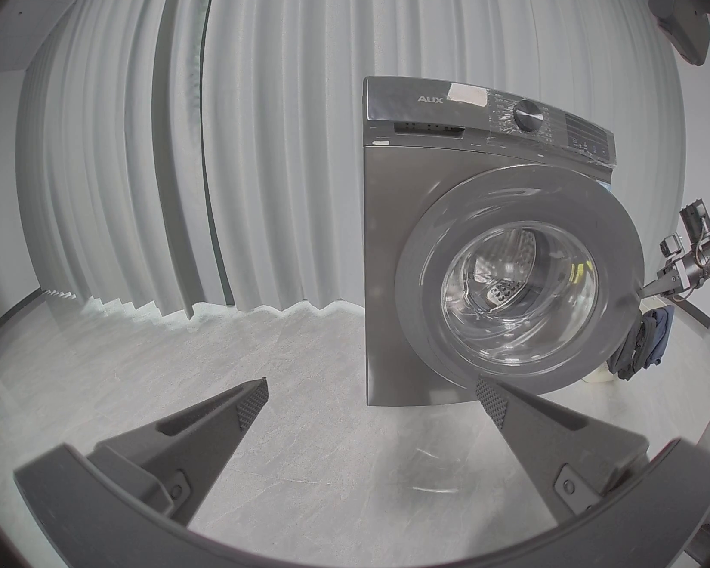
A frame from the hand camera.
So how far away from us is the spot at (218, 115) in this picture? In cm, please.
71.2 centimeters
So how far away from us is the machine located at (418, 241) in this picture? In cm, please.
37.0 centimeters
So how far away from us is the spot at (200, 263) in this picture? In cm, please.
100.6 centimeters
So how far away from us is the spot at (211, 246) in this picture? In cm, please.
96.5 centimeters
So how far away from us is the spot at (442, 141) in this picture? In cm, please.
31.1 centimeters
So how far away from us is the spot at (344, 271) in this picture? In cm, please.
106.2 centimeters
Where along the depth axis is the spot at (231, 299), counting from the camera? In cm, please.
113.6 centimeters
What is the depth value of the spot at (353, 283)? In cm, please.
107.5 centimeters
